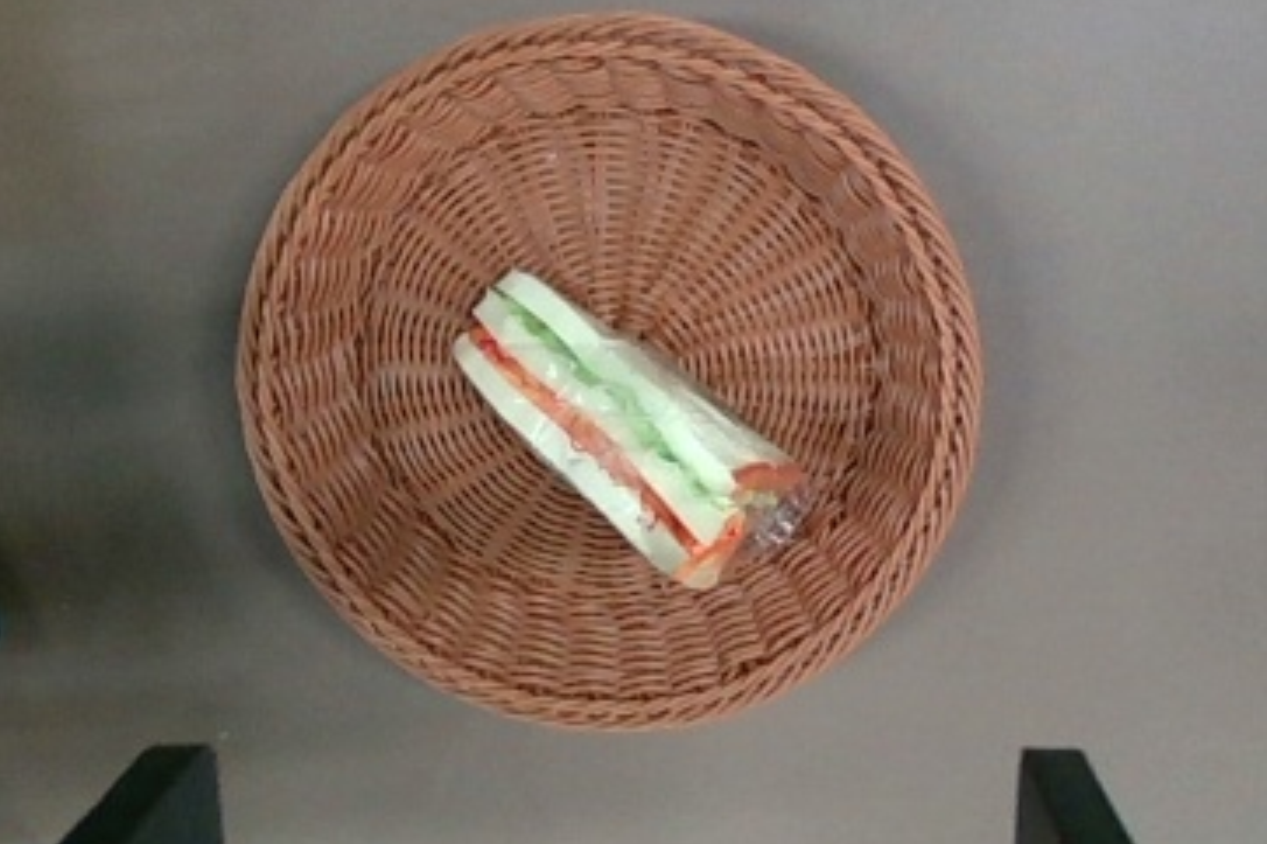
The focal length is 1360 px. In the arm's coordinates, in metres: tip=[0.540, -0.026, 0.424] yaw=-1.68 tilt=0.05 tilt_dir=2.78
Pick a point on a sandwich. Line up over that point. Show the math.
Sandwich: at (628, 429)
Spot straight below the gripper: (707, 251)
Gap right in the image ≈ -0.028 m
Gap up in the image ≈ -0.053 m
Image right, in the arm's axes = (cos(yaw), sin(yaw)) = (cos(-1.68), sin(-1.68)) = (-0.109, -0.994)
Image up, in the arm's axes = (-sin(yaw), cos(yaw)) = (0.994, -0.109)
Move = gap right × image right + gap up × image up = -0.028 × (-0.109, -0.994) + (-0.053) × (0.994, -0.109) = (-0.050, 0.034) m
Target = tip + move = (0.540, -0.026) + (-0.050, 0.034) = (0.490, 0.008) m
Length of the move = √((-0.050)² + 0.034²) = 0.060 m
Lined up already (within 0.02 m)? 0.060 ≥ 0.02, so no
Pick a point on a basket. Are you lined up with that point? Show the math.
Basket: at (376, 250)
Spot straight below the gripper: (707, 251)
Gap right in the image ≈ -0.138 m
Gap up in the image ≈ 0.001 m
Image right, in the arm's axes = (cos(yaw), sin(yaw)) = (cos(-1.68), sin(-1.68)) = (-0.109, -0.994)
Image up, in the arm's axes = (-sin(yaw), cos(yaw)) = (0.994, -0.109)
Move = gap right × image right + gap up × image up = -0.138 × (-0.109, -0.994) + 0.001 × (0.994, -0.109) = (0.016, 0.137) m
Target = tip + move = (0.540, -0.026) + (0.016, 0.137) = (0.556, 0.111) m
Length of the move = √(0.016² + 0.137²) = 0.138 m
Lined up (within 0.02 m)? 0.138 ≥ 0.02, so no
